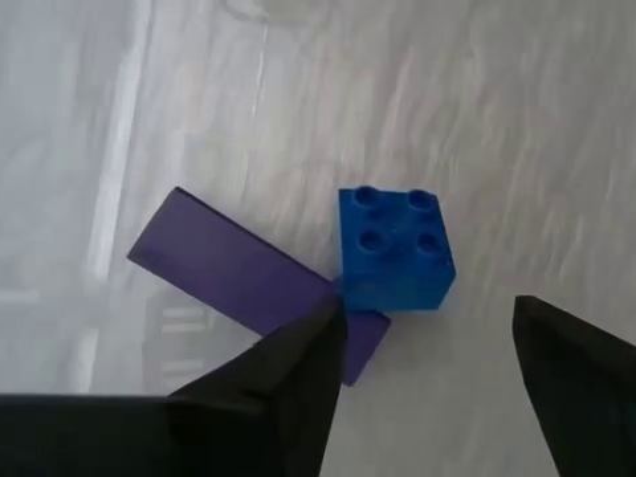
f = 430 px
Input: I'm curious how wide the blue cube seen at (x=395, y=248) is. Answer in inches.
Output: 1.2 in
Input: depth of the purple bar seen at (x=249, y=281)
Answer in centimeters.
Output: 12.5 cm
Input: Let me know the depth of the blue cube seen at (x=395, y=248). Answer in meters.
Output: 0.118 m
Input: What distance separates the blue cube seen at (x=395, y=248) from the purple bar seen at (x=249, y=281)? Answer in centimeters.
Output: 4.4 cm
